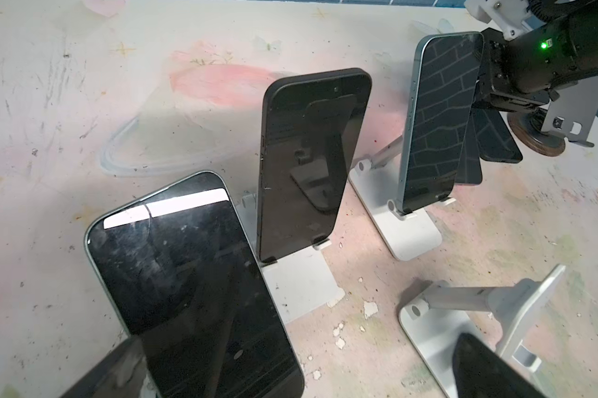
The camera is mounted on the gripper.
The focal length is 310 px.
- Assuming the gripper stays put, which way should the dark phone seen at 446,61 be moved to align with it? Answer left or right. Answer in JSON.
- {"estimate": "left"}
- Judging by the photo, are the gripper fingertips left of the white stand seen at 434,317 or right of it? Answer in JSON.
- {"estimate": "left"}
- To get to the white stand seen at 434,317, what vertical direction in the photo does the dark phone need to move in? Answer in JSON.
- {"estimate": "down"}
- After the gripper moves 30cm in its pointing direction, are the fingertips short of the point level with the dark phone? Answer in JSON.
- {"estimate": false}
